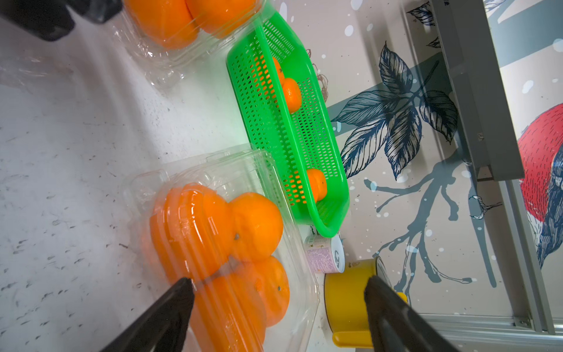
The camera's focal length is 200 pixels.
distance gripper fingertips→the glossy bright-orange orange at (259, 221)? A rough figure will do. Around 11 centimeters, I'd say.
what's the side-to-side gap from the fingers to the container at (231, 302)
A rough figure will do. For the container at (231, 302): 4 centimeters left.
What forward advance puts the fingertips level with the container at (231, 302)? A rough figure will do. About 3 centimeters.
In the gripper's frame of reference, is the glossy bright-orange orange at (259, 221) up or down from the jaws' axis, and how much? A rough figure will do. Move 5 centimeters down.
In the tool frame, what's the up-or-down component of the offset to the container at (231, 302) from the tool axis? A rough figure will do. Roughly 6 centimeters down.
